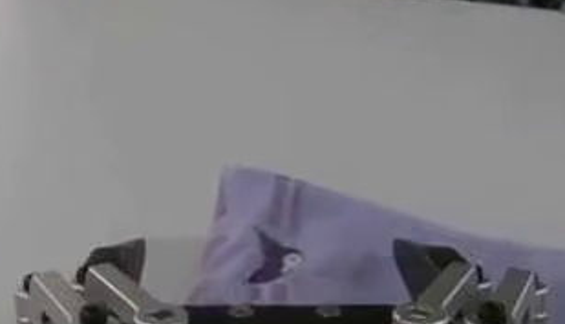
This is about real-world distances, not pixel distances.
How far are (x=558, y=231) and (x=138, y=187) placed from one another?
0.755ft

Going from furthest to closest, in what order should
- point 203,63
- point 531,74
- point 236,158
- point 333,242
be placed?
point 531,74, point 203,63, point 236,158, point 333,242

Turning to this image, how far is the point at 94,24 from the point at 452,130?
28.0 centimetres

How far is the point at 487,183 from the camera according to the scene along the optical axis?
0.371 metres

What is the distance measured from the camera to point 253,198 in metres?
0.321

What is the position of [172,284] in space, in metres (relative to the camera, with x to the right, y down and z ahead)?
(-0.050, 0.055, 0.275)

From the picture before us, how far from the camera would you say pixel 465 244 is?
0.323m

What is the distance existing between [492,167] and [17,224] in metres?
0.278

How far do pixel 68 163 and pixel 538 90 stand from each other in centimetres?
35.2

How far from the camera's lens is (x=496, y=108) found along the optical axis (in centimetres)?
44.6

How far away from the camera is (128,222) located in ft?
0.988

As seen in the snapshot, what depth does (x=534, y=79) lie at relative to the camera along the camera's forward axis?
0.492m

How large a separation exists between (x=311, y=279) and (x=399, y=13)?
348 mm

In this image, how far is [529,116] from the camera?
442mm

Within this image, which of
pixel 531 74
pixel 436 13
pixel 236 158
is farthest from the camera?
pixel 436 13

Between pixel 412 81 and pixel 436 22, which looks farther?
pixel 436 22

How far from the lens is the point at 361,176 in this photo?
1.178 feet

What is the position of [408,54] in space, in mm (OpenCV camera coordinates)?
(102, -89, 498)

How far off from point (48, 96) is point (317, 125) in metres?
0.175

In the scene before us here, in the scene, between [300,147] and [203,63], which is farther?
[203,63]

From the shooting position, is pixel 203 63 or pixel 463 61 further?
pixel 463 61

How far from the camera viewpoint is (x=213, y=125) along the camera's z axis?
0.378 meters

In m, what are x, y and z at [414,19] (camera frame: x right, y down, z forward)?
(0.120, -0.131, 0.555)
